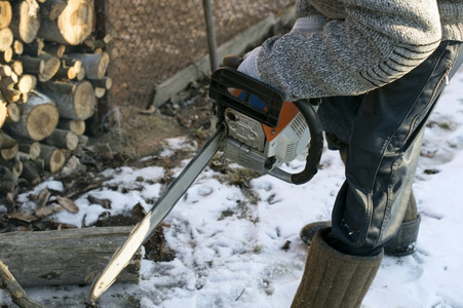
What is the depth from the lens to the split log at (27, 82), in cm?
297.1
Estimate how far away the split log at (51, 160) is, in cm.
324.0
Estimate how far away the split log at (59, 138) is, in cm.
332.6
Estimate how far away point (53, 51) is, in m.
3.189
